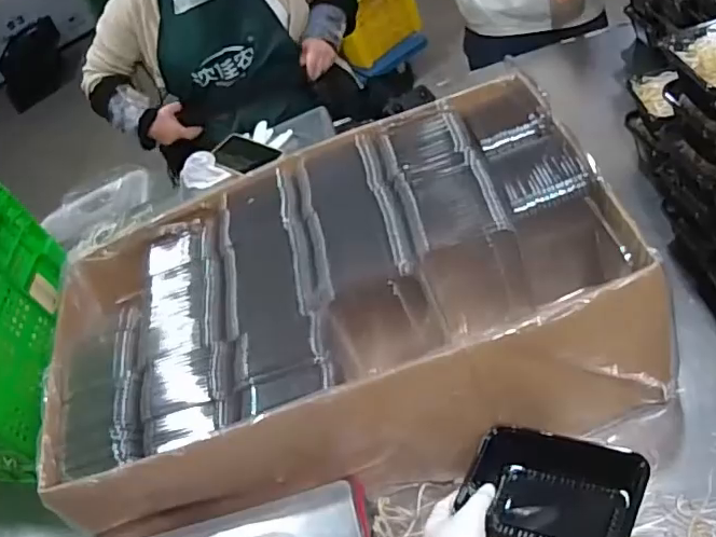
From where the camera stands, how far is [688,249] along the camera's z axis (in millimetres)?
795

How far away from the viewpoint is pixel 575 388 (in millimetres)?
676

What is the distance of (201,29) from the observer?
4.017ft

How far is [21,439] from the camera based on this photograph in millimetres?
853

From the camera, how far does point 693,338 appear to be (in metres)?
0.769

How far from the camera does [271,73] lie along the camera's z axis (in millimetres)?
1277

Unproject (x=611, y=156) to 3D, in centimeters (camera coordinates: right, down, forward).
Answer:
(42.4, -18.9, 104.7)

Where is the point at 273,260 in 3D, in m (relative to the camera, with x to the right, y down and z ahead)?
(-0.106, -0.010, 0.825)

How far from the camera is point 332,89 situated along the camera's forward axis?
1.357 m

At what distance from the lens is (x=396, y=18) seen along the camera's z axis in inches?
114.47

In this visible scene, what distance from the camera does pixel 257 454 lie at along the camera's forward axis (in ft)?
2.199

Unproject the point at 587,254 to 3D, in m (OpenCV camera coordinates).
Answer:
(0.283, -0.018, 0.788)
